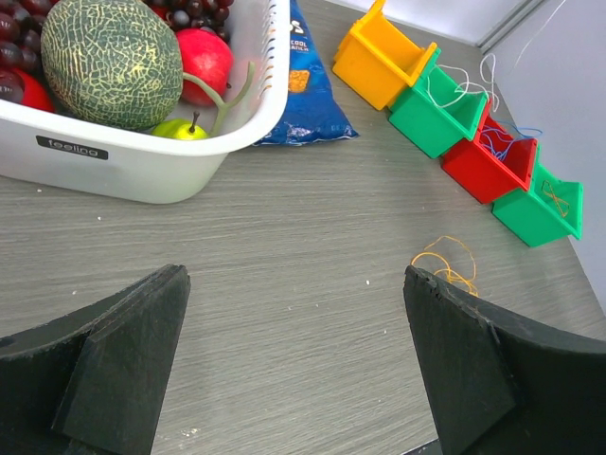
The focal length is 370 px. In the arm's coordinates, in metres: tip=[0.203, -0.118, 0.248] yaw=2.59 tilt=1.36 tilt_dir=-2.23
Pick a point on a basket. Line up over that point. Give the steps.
Basket: pixel (49, 149)
Going straight down, the gripper lands at: (187, 352)
Error right in the image ≈ -0.132 m
Error up in the image ≈ 0.124 m
Image right, in the arm's axes = (cos(yaw), sin(yaw)) = (cos(2.59), sin(2.59)) = (-0.852, 0.524)
Image up, in the arm's axes = (-sin(yaw), cos(yaw)) = (-0.524, -0.852)
Move = error right * image right + error up * image up = -0.132 * (-0.852, 0.524) + 0.124 * (-0.524, -0.852) = (0.047, -0.175) m
Goal = tip + move = (0.203, -0.118) + (0.047, -0.175) = (0.250, -0.293) m
Length of the move = sqrt(0.047^2 + (-0.175)^2) = 0.181 m
Lined up before the move (within 0.02 m)? 0.181 >= 0.02, so no
